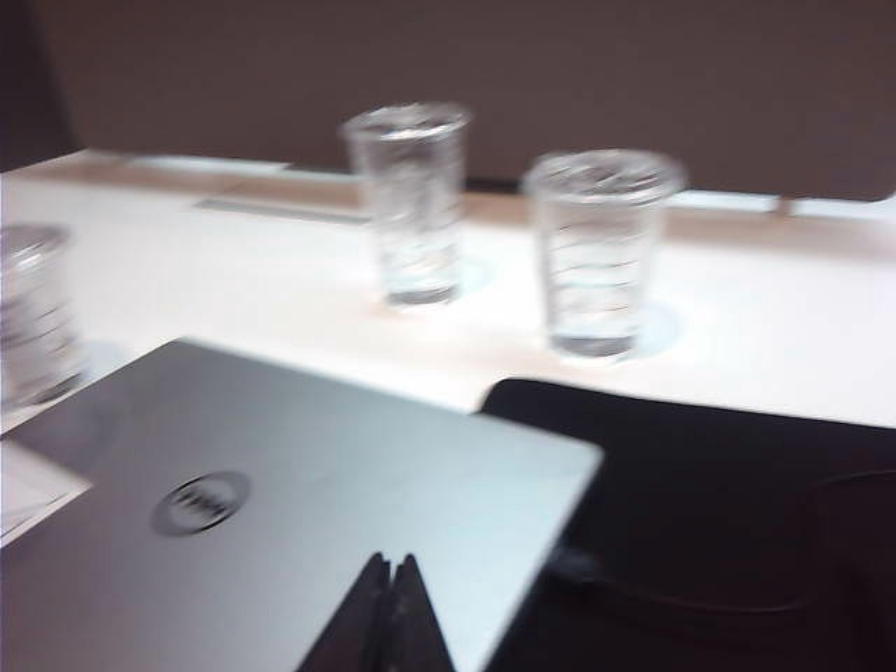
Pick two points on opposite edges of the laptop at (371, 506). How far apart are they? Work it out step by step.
Physical span ≈ 25.0 cm
Edges: (62, 506), (574, 506)
Span in pixels = 574 − 62 = 512 px
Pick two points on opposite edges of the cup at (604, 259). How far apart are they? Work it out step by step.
Physical span ≈ 13.6 cm
Edges: (604, 150), (604, 356)
Span in pixels = 356 − 150 = 206 px
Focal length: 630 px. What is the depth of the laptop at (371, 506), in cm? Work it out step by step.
Distance from the camera = focal length × physical span / span in pixels = 630 × 25.0 / 512 = 30.8 cm
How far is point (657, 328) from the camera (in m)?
0.472
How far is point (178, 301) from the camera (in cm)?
57.2
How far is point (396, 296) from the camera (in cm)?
51.8
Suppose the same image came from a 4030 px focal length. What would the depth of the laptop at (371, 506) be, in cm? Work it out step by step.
Distance from the camera = focal length × physical span / span in pixels = 4030 × 25.0 / 512 = 196.8 cm
